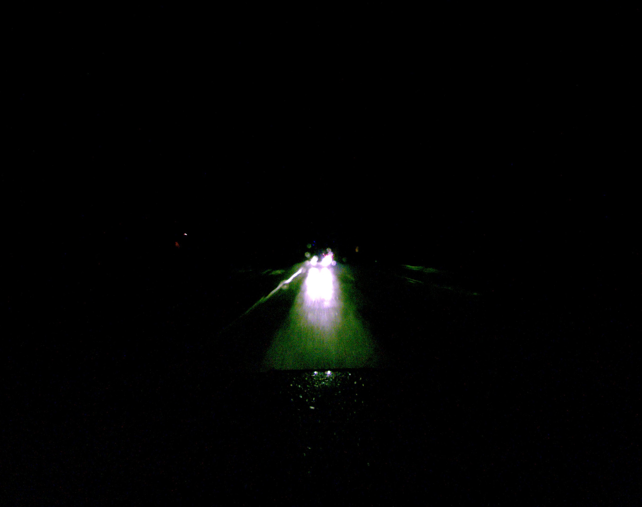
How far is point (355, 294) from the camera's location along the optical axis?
9030 mm

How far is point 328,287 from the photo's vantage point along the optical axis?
11.0m

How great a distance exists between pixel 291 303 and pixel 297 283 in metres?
5.52

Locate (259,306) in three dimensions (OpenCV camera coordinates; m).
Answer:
(-1.96, 1.55, 7.01)

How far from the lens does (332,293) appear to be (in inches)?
372

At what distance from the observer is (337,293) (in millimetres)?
9330

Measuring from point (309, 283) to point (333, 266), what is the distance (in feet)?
44.9

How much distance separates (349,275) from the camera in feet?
53.1

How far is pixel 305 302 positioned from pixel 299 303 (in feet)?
0.70

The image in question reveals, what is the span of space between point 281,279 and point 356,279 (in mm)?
4614

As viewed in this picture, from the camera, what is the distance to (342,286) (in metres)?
11.2

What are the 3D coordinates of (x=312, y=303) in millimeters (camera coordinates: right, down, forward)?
(-305, 1576, 7447)

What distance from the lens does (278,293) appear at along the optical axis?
9730 mm

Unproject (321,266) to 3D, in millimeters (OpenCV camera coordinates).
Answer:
(-67, 1226, 27990)

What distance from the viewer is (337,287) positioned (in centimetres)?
1088

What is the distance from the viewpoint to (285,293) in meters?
9.61

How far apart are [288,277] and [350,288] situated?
562 centimetres

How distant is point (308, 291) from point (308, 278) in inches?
225
